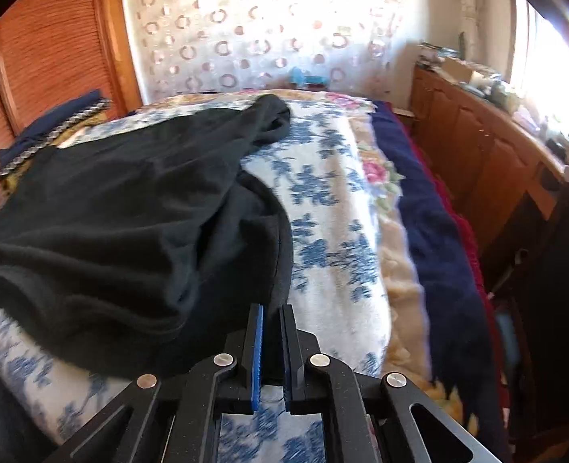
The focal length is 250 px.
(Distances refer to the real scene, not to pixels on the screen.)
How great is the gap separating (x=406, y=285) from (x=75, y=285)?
1.593 feet

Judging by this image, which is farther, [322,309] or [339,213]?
[339,213]

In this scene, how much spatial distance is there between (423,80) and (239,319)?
2.11 meters

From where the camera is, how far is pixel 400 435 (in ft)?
0.14

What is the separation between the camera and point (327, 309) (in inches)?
5.34

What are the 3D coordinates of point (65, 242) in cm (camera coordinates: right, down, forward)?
(-16.7, 0.5, 13.7)

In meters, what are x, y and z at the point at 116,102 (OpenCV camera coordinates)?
(-0.964, -0.787, 1.080)

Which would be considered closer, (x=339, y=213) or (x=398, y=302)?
(x=339, y=213)

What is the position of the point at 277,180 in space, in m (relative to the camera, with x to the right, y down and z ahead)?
(-0.006, -0.043, 0.213)

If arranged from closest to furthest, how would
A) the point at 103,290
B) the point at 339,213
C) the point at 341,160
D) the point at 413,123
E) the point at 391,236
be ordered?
1. the point at 103,290
2. the point at 339,213
3. the point at 341,160
4. the point at 391,236
5. the point at 413,123

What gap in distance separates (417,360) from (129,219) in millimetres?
452

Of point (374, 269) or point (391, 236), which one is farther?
point (391, 236)

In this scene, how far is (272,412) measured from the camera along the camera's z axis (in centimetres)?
10.2

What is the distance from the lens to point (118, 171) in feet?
0.70

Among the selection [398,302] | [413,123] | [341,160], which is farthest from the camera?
[413,123]

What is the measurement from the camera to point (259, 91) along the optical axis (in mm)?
1296

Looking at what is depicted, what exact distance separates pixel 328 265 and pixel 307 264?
1.3 cm

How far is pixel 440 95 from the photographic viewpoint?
1.26 metres

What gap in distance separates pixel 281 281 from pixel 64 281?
0.492 feet

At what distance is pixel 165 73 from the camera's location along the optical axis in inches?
69.32

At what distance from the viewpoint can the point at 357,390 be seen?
59mm

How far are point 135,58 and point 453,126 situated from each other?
260.8 cm

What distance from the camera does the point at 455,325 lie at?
360 mm
